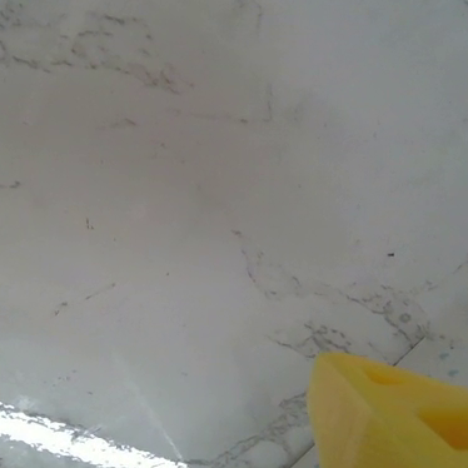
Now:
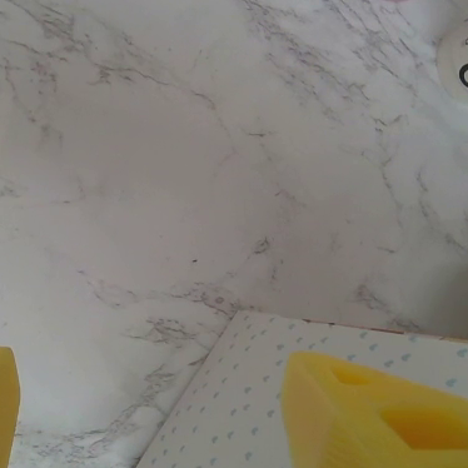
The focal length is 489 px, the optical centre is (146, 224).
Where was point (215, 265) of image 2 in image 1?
[415, 268]
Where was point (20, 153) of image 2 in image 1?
[196, 24]
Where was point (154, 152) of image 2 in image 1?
[384, 77]
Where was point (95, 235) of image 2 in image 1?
[270, 184]
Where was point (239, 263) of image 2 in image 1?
[445, 272]
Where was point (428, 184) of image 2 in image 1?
out of view
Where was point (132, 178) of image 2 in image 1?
[342, 109]
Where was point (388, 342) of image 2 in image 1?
out of view
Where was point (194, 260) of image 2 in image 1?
[390, 254]
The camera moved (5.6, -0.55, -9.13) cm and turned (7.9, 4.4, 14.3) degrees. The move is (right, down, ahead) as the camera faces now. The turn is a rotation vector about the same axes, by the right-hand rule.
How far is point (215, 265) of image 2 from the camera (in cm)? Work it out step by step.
Match in image 1: (415, 268)
Lens distortion: small
With the camera's turn undone = (415, 268) rotated by (-7.9, -4.4, -14.3) degrees = (382, 271)
Parallax in x = 382 − 215 = 167 px
Pixels from centre = 382 − 146 = 236 px
Depth = (focal length × move right − pixels from centre × move ahead) ÷ parallax = (489 × 5.6 − 236 × (-9.13)) ÷ 167 = (2738.4 − (-2154.68)) ÷ 167 = 4893.08 ÷ 167 = 29.3 cm
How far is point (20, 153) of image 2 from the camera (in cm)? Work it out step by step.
Match in image 1: (196, 24)
Lens distortion: small
With the camera's turn undone = (196, 24) rotated by (-7.9, -4.4, -14.3) degrees = (117, 97)
Parallax in x = 117 − 20 = 97 px
Pixels from centre = 117 − 146 = -29 px
Depth = (focal length × move right − pixels from centre × move ahead) ÷ parallax = (489 × 5.6 − (-29) × (-9.13)) ÷ 97 = (2738.4 − 264.77) ÷ 97 = 2473.63 ÷ 97 = 25.5 cm
